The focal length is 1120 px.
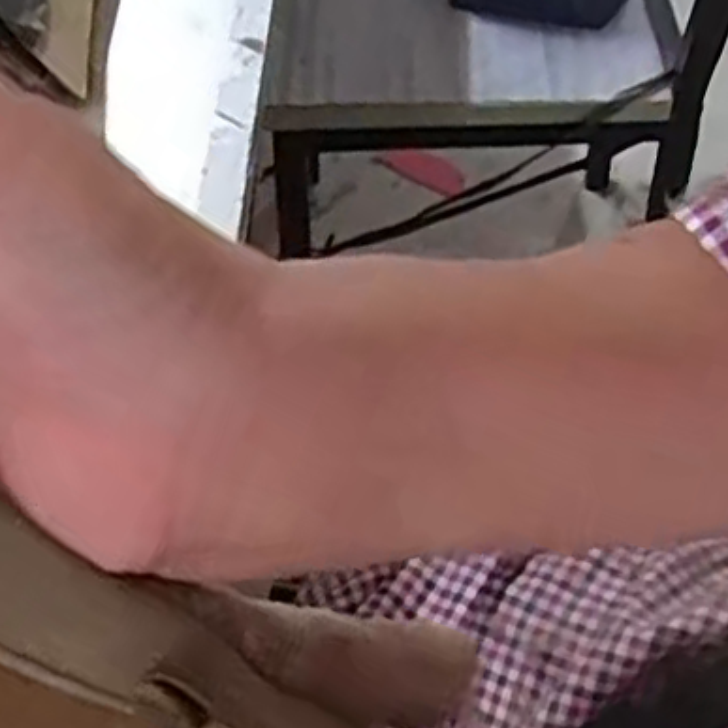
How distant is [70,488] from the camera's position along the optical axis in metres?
0.184

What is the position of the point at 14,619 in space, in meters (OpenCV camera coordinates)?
(-0.054, 0.040, 0.183)

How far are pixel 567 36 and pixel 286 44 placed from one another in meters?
0.254

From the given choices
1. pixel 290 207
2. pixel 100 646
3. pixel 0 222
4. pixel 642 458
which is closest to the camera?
pixel 0 222

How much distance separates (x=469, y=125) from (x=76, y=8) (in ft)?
1.671

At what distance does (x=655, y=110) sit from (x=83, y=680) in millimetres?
872

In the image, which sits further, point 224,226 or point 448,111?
point 448,111

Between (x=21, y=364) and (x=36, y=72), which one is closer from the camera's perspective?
(x=21, y=364)

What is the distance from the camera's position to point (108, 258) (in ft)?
0.557

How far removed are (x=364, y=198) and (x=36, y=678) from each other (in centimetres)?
128.2

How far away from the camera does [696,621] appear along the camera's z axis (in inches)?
19.25

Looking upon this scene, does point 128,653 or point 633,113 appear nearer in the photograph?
point 128,653

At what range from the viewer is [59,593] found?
0.188m

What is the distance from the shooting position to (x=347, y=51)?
0.972m

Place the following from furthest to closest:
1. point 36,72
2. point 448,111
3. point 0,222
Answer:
point 448,111, point 36,72, point 0,222

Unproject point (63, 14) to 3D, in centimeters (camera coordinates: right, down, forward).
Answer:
(-13.3, -15.6, 50.0)

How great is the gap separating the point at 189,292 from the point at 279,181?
0.855 meters

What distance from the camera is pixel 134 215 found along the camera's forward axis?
174 millimetres

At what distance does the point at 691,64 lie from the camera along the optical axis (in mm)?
947

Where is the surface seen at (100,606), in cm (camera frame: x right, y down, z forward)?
(-4.3, 4.0, 19.4)

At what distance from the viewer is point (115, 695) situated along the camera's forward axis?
0.648ft

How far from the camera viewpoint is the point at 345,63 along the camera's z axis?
0.980 m

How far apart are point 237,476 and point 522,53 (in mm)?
853
